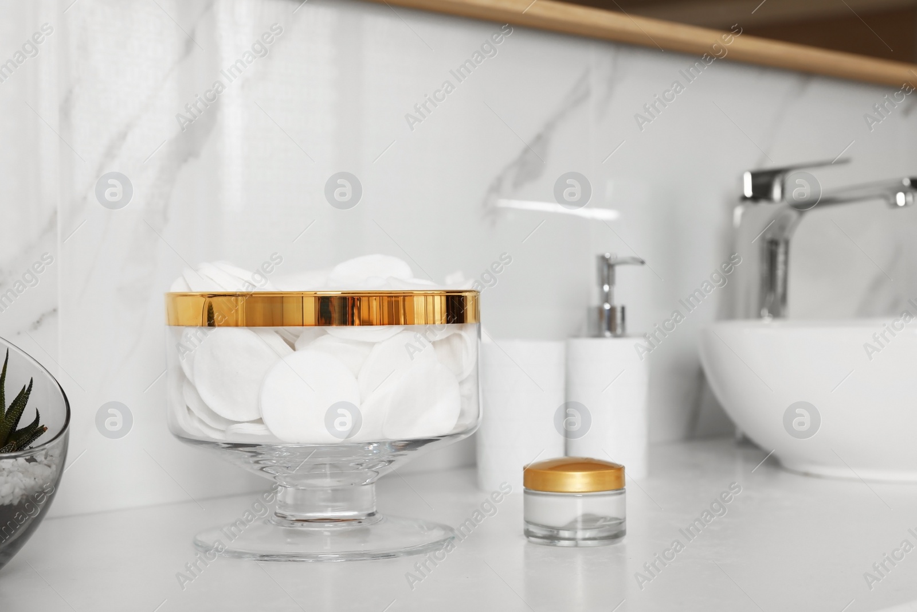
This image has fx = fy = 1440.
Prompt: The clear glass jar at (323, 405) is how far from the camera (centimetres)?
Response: 78.3

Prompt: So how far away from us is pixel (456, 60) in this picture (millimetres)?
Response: 1121

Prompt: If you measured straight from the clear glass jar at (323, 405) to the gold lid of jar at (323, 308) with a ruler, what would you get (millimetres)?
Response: 53

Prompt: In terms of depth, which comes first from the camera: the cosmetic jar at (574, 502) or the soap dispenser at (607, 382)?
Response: cosmetic jar

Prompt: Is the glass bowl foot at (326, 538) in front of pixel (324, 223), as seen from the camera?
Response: Yes

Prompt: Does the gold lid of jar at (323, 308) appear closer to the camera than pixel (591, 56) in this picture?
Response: Yes

